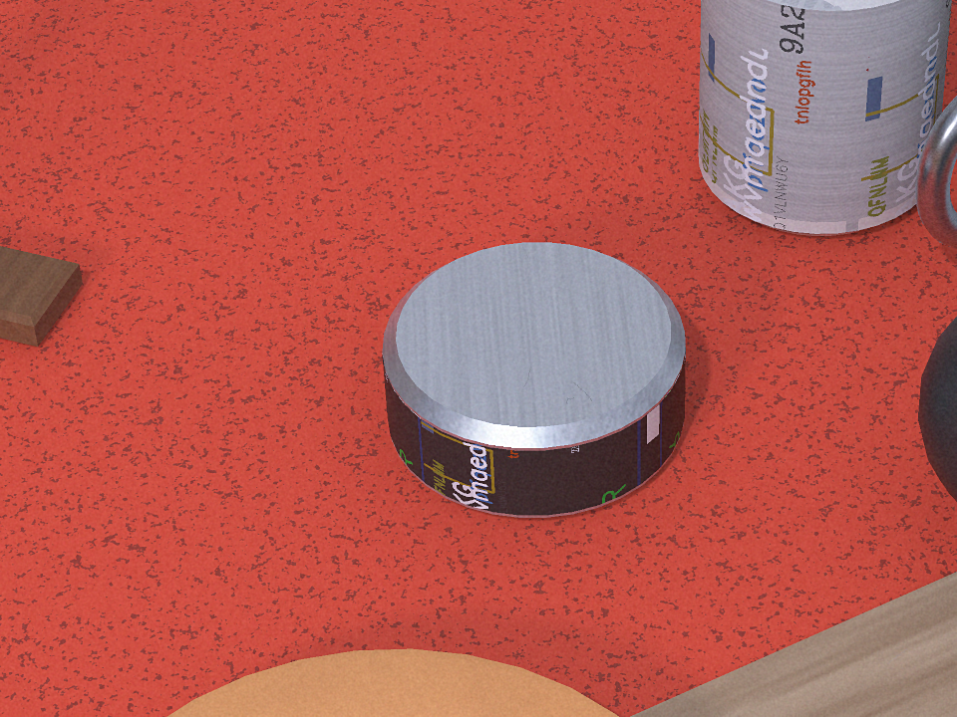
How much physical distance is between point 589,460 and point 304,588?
0.085 metres

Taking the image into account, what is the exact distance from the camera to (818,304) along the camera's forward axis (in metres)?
0.859

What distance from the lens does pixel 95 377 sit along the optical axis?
2.780ft

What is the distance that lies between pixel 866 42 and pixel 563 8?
0.565ft

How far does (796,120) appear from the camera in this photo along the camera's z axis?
846 millimetres

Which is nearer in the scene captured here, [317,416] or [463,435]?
[463,435]

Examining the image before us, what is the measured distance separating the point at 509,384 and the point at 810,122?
0.430ft

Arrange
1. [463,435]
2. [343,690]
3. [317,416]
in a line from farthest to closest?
[317,416]
[463,435]
[343,690]

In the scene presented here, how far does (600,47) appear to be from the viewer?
37.68 inches

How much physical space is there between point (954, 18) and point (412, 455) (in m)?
0.277

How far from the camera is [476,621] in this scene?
0.771m

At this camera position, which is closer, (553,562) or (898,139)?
(553,562)

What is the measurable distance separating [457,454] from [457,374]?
0.074ft

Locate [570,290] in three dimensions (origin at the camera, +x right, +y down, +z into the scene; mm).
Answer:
(26, -19, 815)

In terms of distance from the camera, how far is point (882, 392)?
0.830 m

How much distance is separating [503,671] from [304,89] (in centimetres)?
28.1

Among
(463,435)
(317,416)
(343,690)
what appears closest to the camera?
(343,690)

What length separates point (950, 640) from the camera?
75.6 centimetres

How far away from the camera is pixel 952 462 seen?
2.469ft

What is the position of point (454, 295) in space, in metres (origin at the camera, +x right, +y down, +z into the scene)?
(-0.007, -0.018, 0.815)

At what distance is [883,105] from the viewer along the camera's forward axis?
2.767ft

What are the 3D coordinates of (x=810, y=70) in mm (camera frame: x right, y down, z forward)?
(96, -84, 832)

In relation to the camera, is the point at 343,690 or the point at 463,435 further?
the point at 463,435
